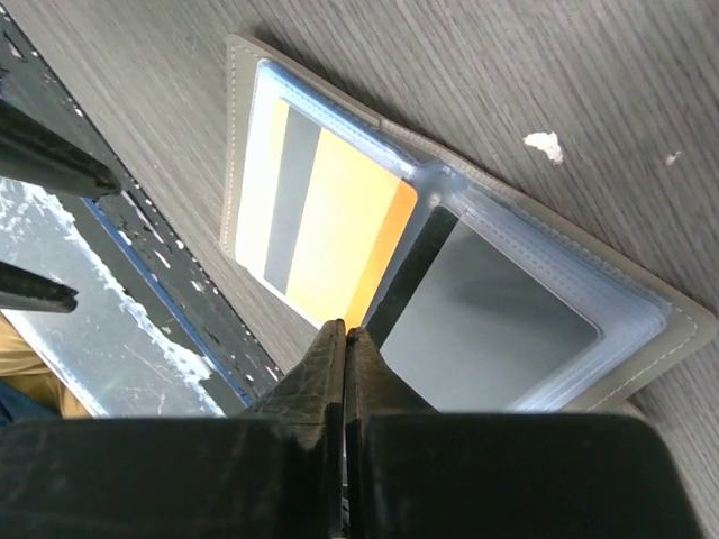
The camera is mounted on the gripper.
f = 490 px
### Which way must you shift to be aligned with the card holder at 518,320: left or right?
right

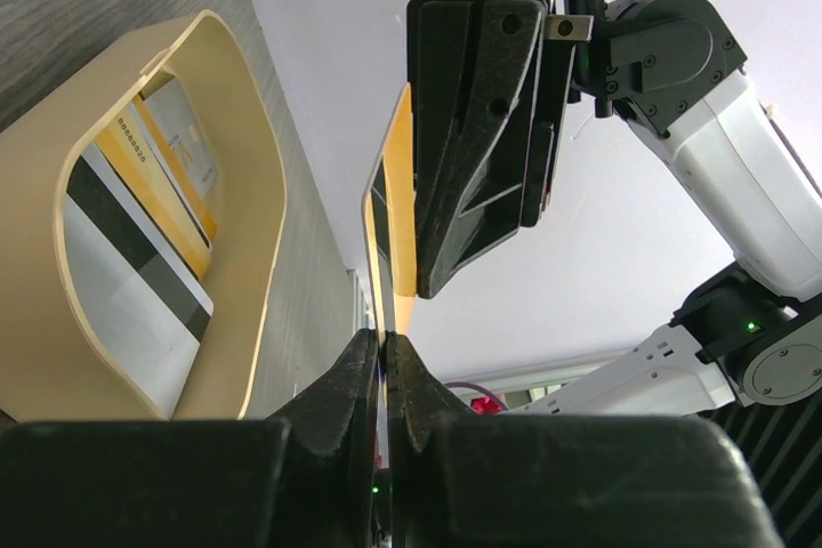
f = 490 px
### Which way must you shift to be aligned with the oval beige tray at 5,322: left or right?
left

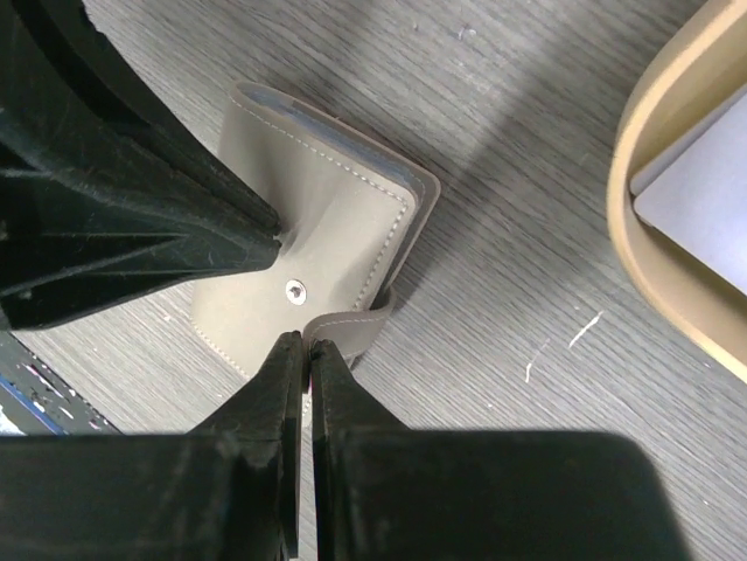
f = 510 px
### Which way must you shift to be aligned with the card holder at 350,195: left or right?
right

